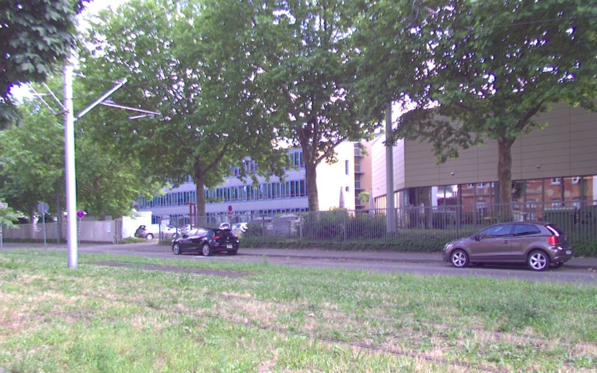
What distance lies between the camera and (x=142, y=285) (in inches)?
474

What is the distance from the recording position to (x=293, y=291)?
31.5ft

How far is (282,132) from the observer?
3165cm

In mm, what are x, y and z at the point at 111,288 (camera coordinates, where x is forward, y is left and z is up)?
(11701, 4398, -2354)

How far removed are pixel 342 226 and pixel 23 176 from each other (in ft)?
95.7

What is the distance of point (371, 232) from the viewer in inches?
943

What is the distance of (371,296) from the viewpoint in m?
8.12

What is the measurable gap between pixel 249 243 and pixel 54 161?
2193 centimetres

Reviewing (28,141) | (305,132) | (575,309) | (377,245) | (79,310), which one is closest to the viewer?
(575,309)

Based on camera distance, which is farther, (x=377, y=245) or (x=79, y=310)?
(x=377, y=245)

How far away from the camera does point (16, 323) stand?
708cm

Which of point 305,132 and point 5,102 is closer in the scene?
point 5,102

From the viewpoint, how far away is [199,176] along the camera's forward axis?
35.3 m

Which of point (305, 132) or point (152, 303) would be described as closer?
point (152, 303)

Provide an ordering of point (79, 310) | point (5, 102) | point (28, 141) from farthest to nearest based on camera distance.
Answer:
1. point (28, 141)
2. point (79, 310)
3. point (5, 102)

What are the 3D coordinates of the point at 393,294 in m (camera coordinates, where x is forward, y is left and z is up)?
(8.41, -1.69, -1.87)

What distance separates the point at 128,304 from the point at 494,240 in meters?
10.6

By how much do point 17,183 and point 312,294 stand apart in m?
46.2

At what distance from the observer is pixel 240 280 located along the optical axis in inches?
470

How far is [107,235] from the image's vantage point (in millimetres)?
41950

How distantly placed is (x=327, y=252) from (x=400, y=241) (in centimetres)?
421

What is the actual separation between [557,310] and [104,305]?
7442mm

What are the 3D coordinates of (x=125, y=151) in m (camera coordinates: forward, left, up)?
(34.03, 11.61, 2.27)
